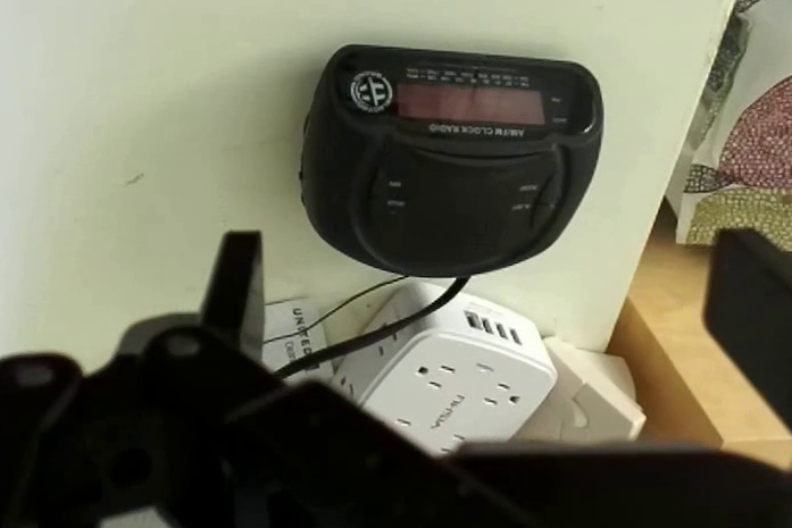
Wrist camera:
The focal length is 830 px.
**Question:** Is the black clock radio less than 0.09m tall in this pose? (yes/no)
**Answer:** yes

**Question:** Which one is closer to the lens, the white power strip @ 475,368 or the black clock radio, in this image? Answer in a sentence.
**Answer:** That's the black clock radio.

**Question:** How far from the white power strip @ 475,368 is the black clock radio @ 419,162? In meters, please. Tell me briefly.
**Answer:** 0.146m

